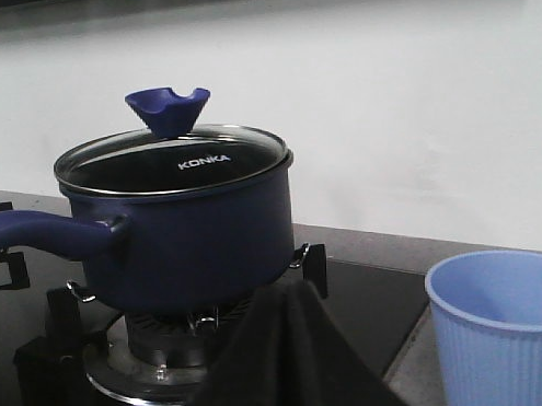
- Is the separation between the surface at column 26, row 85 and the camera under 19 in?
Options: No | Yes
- No
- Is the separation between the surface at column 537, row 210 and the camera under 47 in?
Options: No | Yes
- Yes
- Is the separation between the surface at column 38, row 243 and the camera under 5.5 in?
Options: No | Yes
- No
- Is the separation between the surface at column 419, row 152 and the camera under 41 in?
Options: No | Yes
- Yes
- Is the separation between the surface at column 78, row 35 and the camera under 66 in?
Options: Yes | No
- Yes
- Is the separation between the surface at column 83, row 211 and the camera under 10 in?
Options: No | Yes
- No
